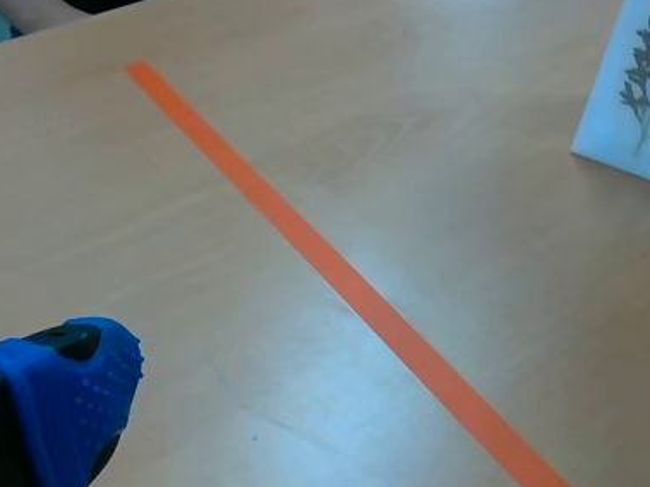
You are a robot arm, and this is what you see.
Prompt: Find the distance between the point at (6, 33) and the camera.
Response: approximately 1.049 meters

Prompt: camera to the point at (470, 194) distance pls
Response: approximately 0.474 meters

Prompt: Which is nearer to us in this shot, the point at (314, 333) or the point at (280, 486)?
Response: the point at (280, 486)

